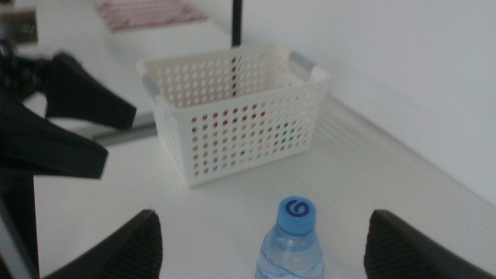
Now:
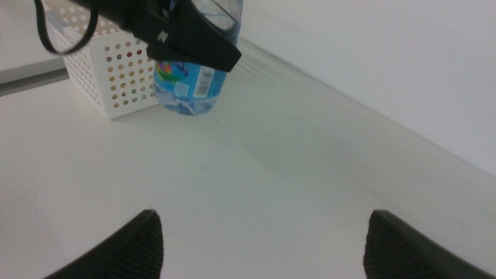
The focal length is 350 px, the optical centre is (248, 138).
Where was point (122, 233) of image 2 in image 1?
on the gripper
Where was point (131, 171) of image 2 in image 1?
[202, 251]
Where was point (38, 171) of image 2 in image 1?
hidden
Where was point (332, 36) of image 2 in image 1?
[441, 108]
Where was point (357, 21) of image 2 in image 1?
[475, 95]
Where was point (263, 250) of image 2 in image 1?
out of view
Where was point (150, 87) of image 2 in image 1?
[232, 155]
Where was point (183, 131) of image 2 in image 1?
[261, 207]
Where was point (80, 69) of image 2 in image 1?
[167, 134]
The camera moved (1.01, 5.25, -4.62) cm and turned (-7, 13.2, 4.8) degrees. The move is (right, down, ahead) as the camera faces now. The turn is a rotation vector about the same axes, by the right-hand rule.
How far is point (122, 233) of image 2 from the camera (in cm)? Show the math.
Match in image 1: it moves with the camera, so can't triangulate
Estimated depth ≈ 9.6 cm
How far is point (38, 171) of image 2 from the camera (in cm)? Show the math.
Match in image 1: hidden, so can't triangulate
Estimated depth ≈ 47.5 cm
